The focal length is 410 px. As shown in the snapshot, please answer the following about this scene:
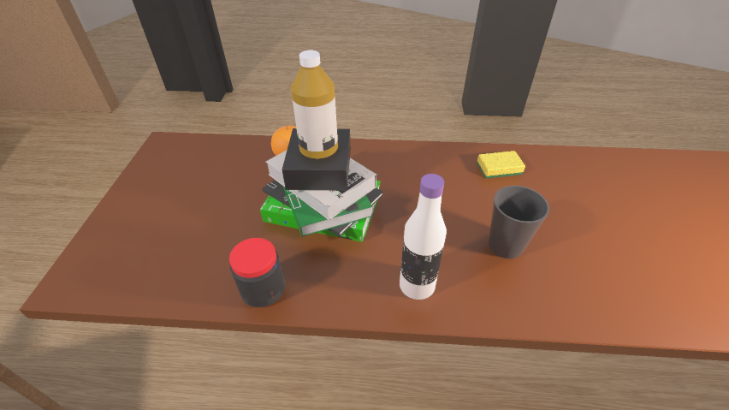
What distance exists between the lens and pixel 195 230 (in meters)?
0.785

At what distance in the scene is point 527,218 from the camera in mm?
730

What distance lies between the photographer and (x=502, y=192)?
70.9 cm

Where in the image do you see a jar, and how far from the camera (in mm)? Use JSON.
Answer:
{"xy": [257, 272], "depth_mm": 602}

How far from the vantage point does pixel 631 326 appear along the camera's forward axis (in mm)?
640

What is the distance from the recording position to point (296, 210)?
727mm

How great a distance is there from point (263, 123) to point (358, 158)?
4.773 ft

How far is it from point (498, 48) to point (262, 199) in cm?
164.4

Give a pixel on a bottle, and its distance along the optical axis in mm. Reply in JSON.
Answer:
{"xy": [423, 241], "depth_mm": 576}

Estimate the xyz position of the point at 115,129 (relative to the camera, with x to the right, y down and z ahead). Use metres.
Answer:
(-1.340, -0.406, 2.213)

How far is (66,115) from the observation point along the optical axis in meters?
2.312

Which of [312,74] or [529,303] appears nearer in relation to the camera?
[312,74]

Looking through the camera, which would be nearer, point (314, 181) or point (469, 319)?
point (469, 319)

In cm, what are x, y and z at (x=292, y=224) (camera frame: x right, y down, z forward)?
(-13.8, 3.7, 78.3)

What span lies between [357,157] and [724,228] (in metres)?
0.731

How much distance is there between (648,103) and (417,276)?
2427 mm

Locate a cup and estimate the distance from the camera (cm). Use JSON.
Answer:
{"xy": [512, 230], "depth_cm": 67.3}

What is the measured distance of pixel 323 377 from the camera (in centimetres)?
126.0

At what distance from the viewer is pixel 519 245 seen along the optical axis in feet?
2.296

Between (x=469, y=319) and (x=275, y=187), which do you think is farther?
(x=275, y=187)
